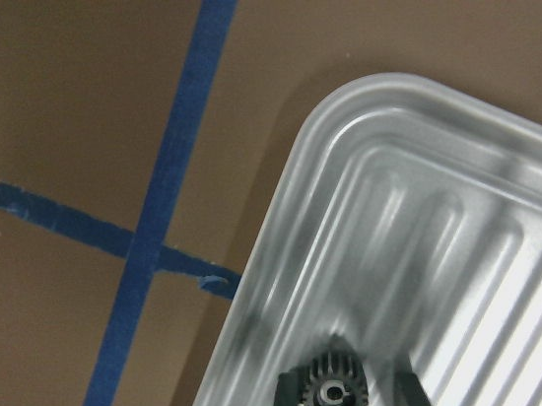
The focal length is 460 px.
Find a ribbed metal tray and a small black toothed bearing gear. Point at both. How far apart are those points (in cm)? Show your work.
Ribbed metal tray: at (443, 232), depth: about 14.1 cm
Small black toothed bearing gear: at (336, 389), depth: about 14.0 cm
Gap in the image plane: about 5.8 cm
Depth gap = 14.1 - 14.0 = 0.1 cm
Distance = sqrt(gap in the image plane^2 + depth gap^2) = sqrt(5.8^2 + 0.1^2) = 5.8 cm
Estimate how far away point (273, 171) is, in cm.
14.1
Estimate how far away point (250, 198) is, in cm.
14.3
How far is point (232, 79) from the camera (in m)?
0.14
